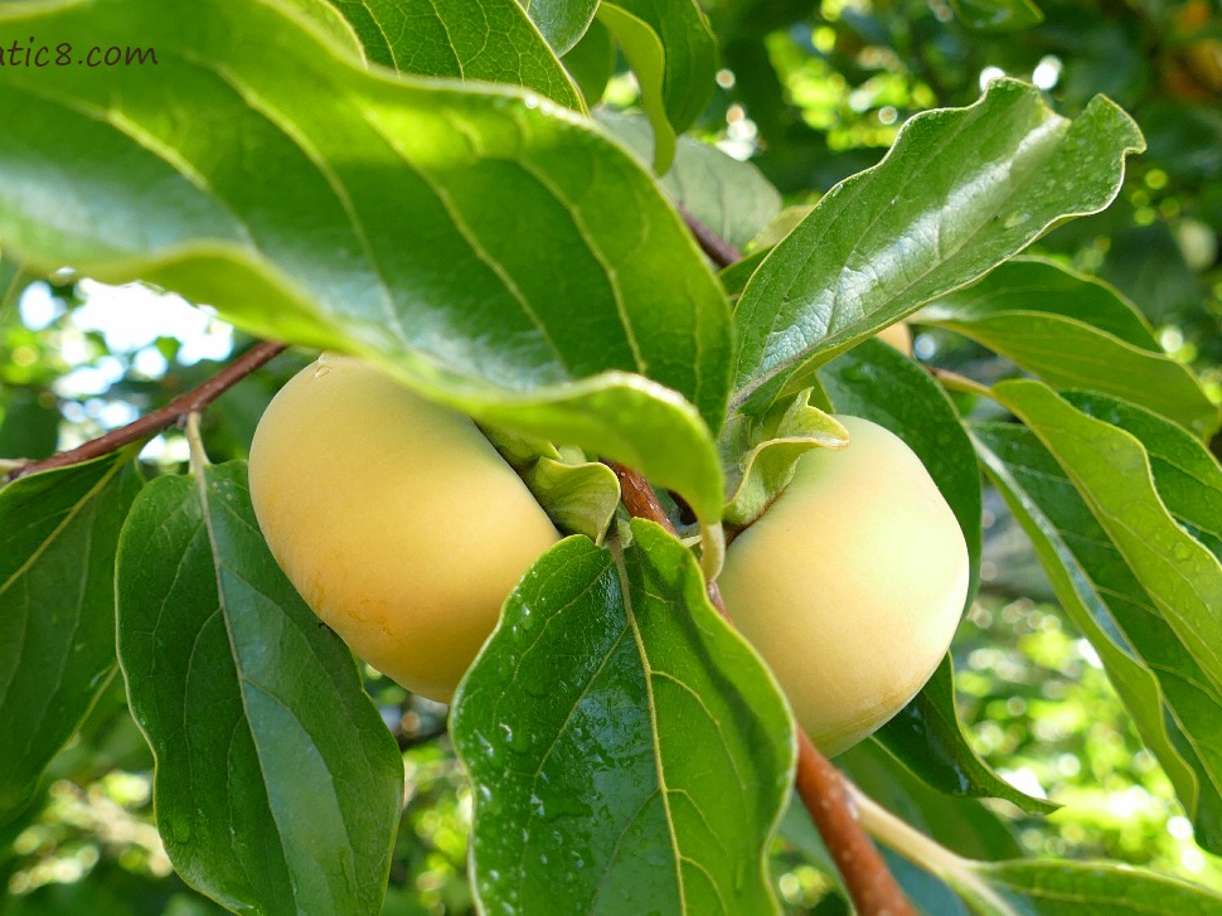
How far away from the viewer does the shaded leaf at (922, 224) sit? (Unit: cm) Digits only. 30.6
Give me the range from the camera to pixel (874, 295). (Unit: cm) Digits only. 29.9
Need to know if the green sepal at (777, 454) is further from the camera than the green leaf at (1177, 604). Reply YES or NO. NO.
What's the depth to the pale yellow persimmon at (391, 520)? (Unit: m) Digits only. 0.262
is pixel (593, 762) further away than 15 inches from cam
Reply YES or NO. NO.
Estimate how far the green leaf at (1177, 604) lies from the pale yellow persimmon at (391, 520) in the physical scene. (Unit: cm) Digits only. 16.5
